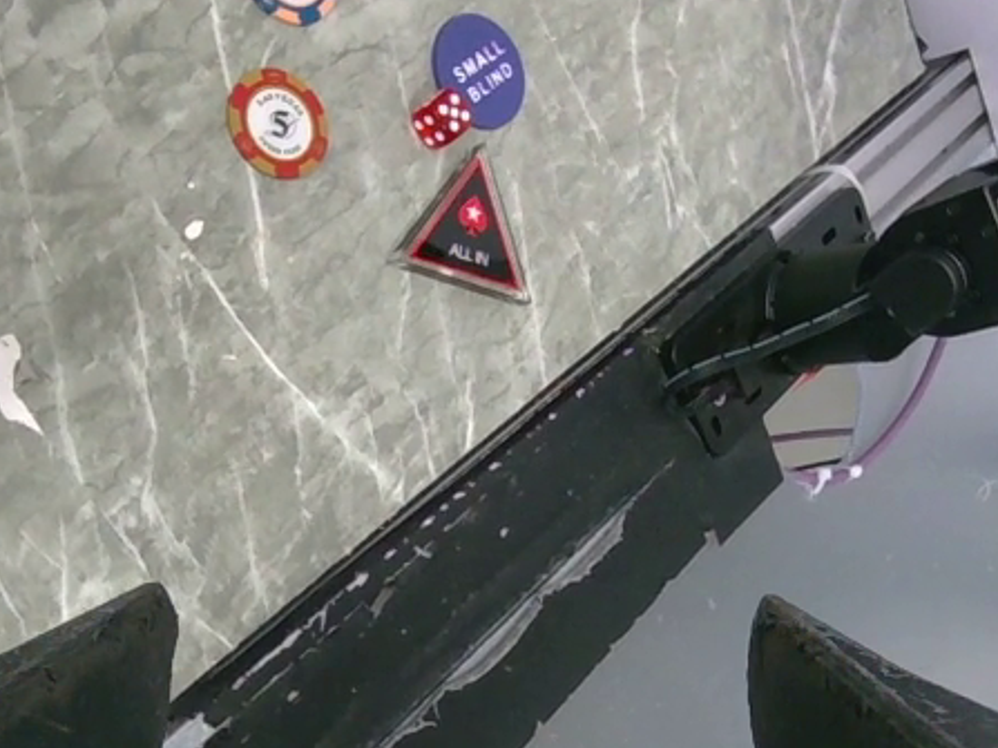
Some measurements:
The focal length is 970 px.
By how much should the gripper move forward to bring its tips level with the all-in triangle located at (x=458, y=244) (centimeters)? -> 25.7 centimeters
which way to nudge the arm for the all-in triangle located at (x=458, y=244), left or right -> left
